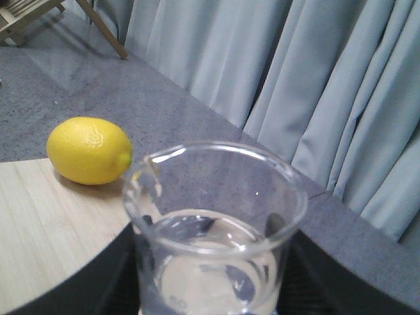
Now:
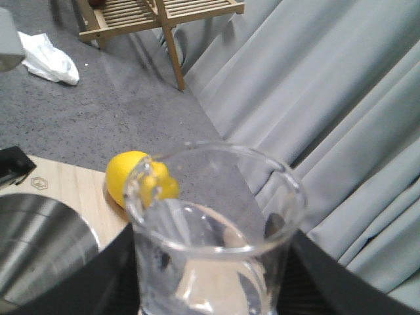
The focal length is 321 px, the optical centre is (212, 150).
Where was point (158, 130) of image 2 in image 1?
[109, 102]
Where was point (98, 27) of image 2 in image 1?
[6, 23]
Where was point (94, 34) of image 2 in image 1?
[5, 31]
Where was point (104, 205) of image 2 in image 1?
[59, 188]
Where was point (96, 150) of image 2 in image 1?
[40, 141]
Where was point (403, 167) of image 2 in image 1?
[365, 30]
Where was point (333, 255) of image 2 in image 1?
[330, 150]
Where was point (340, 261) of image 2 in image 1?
[338, 153]
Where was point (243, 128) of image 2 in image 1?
[201, 69]
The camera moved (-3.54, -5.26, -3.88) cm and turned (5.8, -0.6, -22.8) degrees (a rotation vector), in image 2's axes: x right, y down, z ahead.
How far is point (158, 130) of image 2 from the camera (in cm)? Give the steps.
In image 1: (109, 102)
Lens distortion: small
Without the rotation = (109, 102) rotated by (-5.8, 0.6, 22.8) degrees = (134, 99)
Disparity in y = 99 - 130 = -31 px
Pixels from centre = 99 - 150 = -51 px
Depth = (focal length * move down - pixels from centre * move ahead) / disparity = (321 * (-5.26) - (-51) * (-3.88)) / (-31) = (-1688.46 - 197.88) / (-31) = -1886.34 / (-31) = 60.8 cm
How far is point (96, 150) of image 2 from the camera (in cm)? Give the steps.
In image 1: (40, 141)
Lens distortion: small
Without the rotation = (40, 141) rotated by (-5.8, 0.6, 22.8) degrees = (56, 108)
Disparity in y = 108 - 150 = -42 px
Pixels from centre = 108 - 150 = -42 px
Depth = (focal length * move down - pixels from centre * move ahead) / disparity = (321 * (-5.26) - (-42) * (-3.88)) / (-42) = (-1688.46 - 162.96) / (-42) = -1851.42 / (-42) = 44.1 cm
